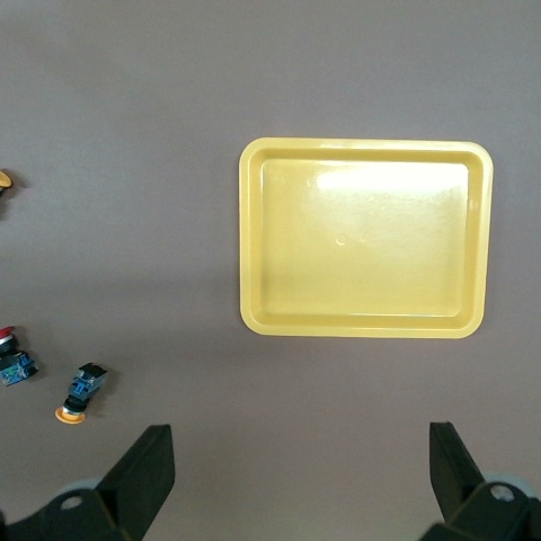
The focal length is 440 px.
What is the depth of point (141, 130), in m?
0.595
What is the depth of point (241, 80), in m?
0.583
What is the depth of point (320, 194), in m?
0.601
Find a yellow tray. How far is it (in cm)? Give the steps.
Position in the image: (364, 233)
Edge pixels: (240, 235), (488, 241)
Size in the image = sqrt((488 - 240)**2 + (241 - 235)**2) = 248 px
Physical size ~ 33.4 cm
Depth = focal length * physical size / size in the image = 440 * 33.4 / 248 = 59.3 cm
